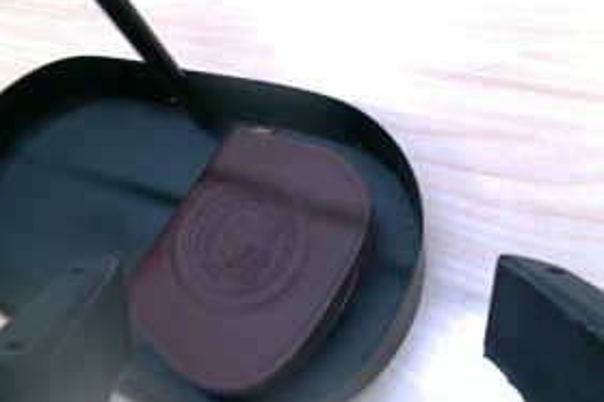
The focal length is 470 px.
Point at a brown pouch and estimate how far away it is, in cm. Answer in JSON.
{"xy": [245, 277], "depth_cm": 18.6}
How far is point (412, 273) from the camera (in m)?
0.173
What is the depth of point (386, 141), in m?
0.193
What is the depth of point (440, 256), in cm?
19.4
